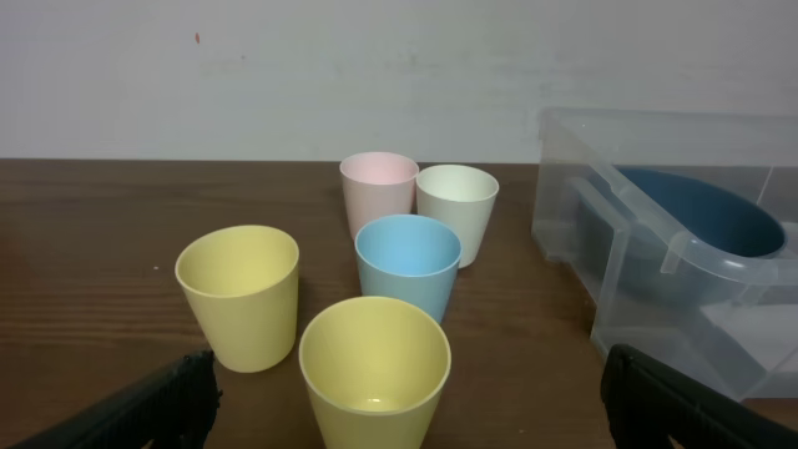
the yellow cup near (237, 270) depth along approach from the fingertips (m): 0.178
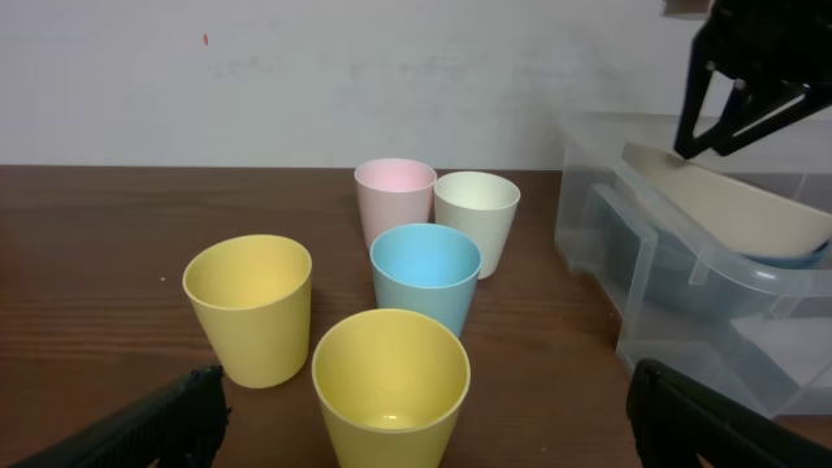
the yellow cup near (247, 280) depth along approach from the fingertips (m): 0.178
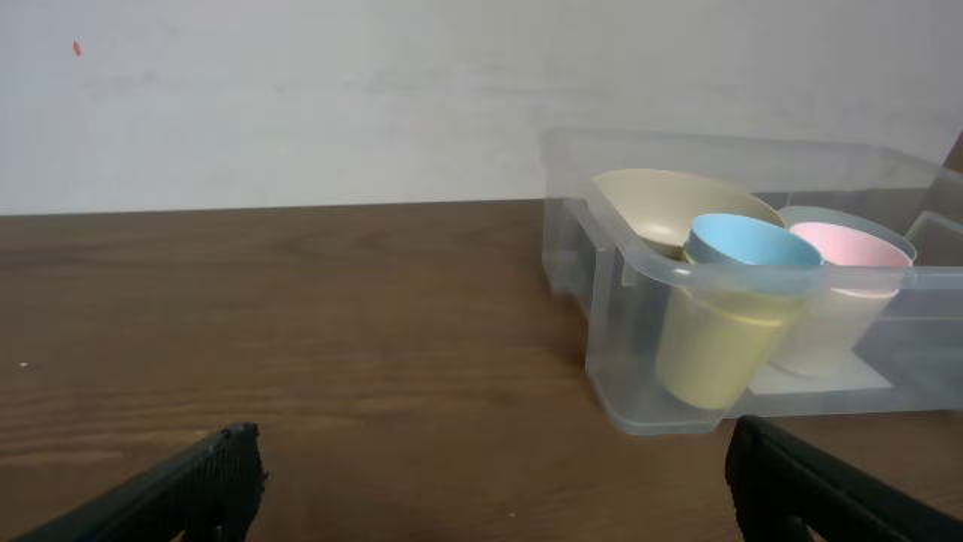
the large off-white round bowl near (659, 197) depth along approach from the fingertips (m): 0.385
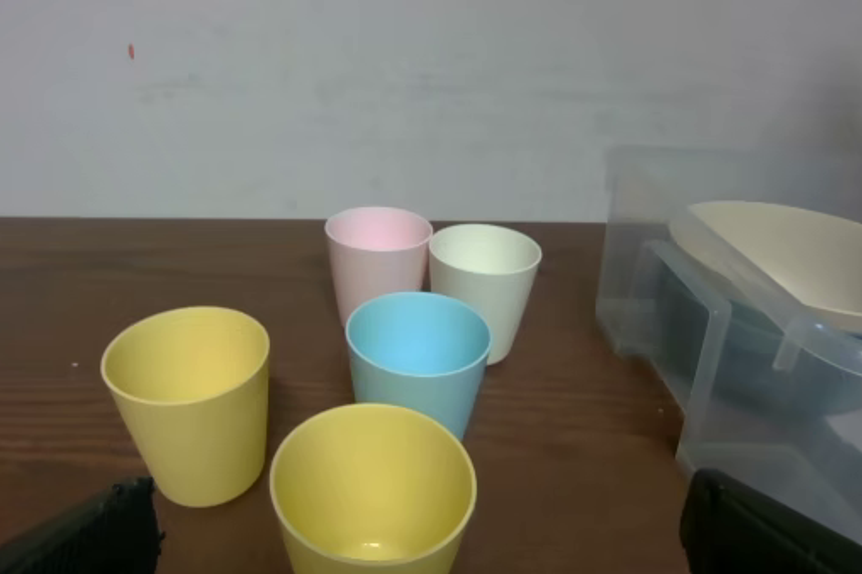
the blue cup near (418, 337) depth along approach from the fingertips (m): 0.211
